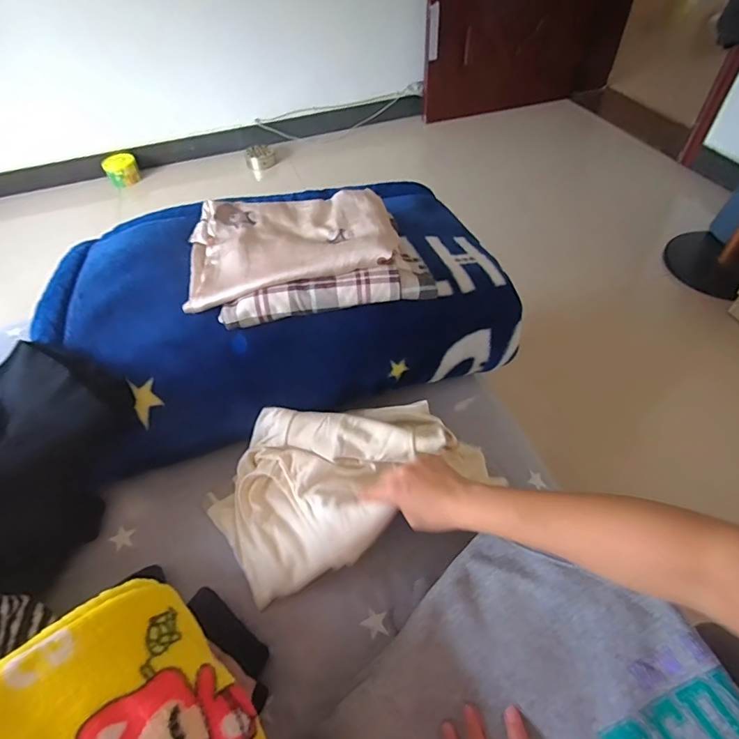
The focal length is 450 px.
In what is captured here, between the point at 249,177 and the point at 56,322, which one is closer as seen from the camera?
the point at 56,322

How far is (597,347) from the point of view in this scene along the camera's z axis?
188.7cm

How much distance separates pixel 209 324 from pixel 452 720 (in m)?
0.508

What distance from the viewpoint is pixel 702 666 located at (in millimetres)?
383

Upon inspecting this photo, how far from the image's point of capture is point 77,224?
2.265 metres

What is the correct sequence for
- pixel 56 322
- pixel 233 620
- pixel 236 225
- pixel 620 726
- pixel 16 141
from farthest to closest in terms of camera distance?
pixel 16 141 > pixel 236 225 > pixel 56 322 > pixel 233 620 > pixel 620 726

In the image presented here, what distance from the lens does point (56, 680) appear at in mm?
316

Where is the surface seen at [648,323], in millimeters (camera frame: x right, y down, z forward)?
(1035, -172, 1683)

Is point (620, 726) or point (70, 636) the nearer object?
point (70, 636)

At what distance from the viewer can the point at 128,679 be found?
32.4 cm

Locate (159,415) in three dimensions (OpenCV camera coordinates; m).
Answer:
(-0.263, 0.058, 0.567)

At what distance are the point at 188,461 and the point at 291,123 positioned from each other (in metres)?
2.413

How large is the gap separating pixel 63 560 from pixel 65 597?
4.4 cm

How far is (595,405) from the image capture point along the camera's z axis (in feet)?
6.453

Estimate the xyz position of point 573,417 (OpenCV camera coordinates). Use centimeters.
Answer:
(92.3, 21.6, 205.1)

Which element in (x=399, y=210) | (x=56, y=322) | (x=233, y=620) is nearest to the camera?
(x=233, y=620)

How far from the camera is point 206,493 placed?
1.966ft

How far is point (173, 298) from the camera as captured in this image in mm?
628

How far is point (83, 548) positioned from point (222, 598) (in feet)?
0.654

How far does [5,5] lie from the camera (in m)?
1.820

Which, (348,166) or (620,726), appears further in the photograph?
(348,166)

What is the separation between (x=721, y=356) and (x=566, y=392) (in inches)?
26.11

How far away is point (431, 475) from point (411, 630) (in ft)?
0.477
